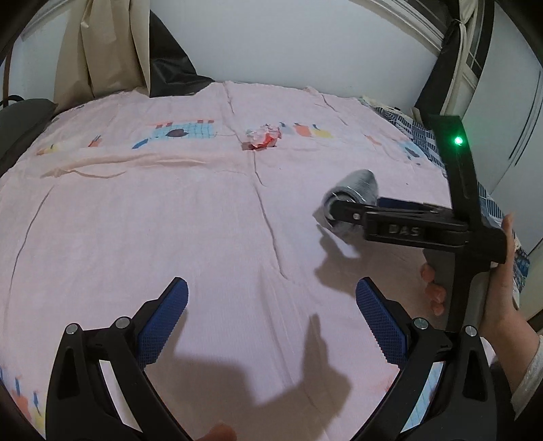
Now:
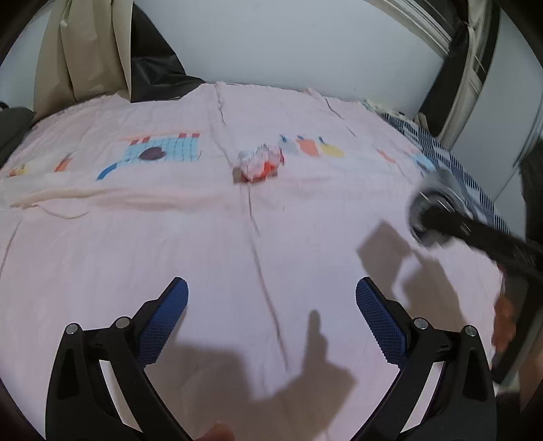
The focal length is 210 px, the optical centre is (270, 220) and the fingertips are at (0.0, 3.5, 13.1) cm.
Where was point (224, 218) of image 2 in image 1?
[234, 172]
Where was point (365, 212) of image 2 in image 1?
[347, 175]
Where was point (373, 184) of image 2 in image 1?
[356, 157]
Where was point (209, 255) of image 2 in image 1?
[223, 195]
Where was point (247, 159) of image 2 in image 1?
[253, 133]
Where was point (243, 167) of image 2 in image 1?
[250, 138]
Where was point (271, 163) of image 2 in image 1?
[271, 136]
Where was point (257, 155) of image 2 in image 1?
[260, 130]
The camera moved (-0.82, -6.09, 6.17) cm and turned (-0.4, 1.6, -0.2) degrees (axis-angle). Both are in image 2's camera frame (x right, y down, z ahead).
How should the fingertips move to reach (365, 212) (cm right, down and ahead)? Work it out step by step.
Same point in image 1: (347, 175)
Lens distortion: too large to triangulate
Depth ≈ 24.1 cm
Right of the camera ≈ 11.7 cm
Down from the camera ≈ -1.1 cm
From the fingertips = (right, down, depth) - fingertips = (11.7, -1.1, 24.1) - (0.0, 3.5, 13.1) = (11.7, -4.6, 11.0) cm
If I closed now, would that point be between the fingertips? no
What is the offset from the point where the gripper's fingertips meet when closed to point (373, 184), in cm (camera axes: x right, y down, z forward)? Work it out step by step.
Same point in image 1: (356, 157)
Lens distortion: too large to triangulate
Depth ≈ 29.0 cm
Right of the camera ≈ 15.7 cm
Down from the camera ≈ -5.6 cm
From the fingertips = (right, down, depth) - fingertips = (15.7, -5.6, 29.0) - (0.0, 3.5, 13.1) = (15.7, -9.1, 15.9) cm
If I closed now, would that point be between the fingertips? no
